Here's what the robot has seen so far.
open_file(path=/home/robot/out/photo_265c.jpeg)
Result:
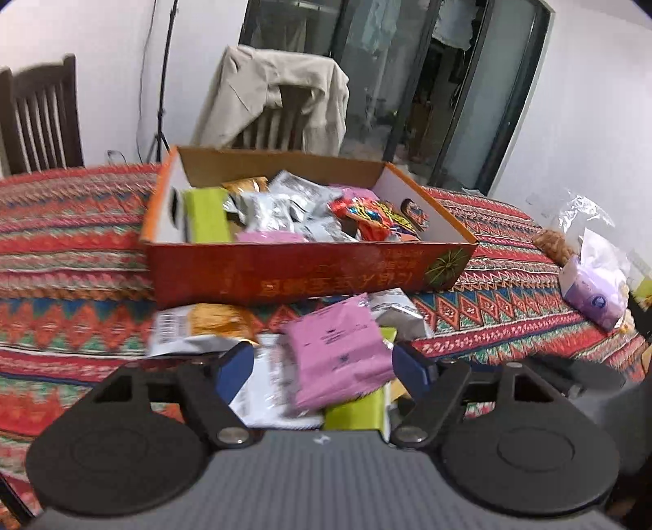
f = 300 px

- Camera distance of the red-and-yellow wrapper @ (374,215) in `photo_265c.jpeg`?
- Approx. 38.9 cm
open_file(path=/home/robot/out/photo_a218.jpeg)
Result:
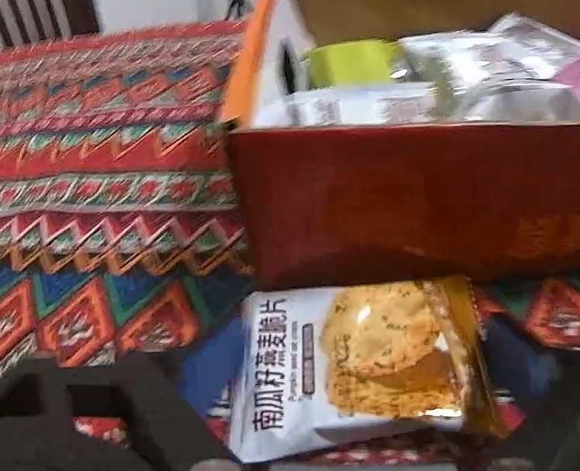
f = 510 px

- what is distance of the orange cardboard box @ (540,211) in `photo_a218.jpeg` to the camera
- Approx. 15.1 cm
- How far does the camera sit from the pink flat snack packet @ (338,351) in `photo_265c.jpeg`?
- Approx. 18.9 cm
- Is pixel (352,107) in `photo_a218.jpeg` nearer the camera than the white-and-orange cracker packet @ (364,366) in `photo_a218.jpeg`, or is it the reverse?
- The white-and-orange cracker packet @ (364,366) in `photo_a218.jpeg`
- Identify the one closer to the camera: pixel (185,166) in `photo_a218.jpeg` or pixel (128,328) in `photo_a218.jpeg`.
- Pixel (128,328) in `photo_a218.jpeg`
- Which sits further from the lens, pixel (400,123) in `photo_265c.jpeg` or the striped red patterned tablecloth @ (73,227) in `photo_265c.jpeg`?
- Pixel (400,123) in `photo_265c.jpeg`
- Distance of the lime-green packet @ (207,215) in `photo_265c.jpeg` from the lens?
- Approx. 29.2 cm
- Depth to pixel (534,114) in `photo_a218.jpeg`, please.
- Approx. 18.1 cm
